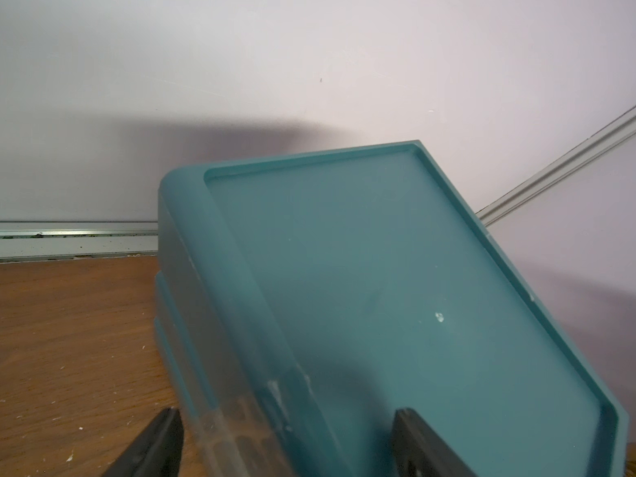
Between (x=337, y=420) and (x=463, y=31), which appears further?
(x=463, y=31)

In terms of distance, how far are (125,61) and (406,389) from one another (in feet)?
0.803

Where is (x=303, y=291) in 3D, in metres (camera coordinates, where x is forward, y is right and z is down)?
(0.110, -0.006, 0.020)

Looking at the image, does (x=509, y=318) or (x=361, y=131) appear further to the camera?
(x=361, y=131)

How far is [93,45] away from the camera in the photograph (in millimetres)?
166

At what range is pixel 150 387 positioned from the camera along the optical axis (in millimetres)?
240

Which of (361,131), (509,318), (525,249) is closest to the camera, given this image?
(509,318)

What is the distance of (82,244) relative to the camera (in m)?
0.272

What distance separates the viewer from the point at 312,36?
0.212 metres

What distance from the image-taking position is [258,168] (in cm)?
13.0

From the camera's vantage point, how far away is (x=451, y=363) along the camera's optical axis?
12.9 centimetres

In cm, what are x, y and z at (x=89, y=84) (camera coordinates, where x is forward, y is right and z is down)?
(18.0, -15.9, -10.0)

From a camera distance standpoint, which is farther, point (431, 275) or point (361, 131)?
point (361, 131)

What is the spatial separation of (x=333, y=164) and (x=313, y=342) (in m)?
0.096

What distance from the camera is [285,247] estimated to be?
0.116 m

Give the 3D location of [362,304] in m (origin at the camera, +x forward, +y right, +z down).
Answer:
(0.121, 0.019, 0.027)

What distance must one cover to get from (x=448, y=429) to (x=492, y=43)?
0.314m

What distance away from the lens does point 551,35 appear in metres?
0.298

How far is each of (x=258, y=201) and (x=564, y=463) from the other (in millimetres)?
180

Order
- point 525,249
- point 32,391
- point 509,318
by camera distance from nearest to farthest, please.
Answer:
point 509,318 → point 32,391 → point 525,249

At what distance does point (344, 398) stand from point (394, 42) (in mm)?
257

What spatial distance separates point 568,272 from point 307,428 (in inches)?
26.25

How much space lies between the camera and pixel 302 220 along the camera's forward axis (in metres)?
0.128
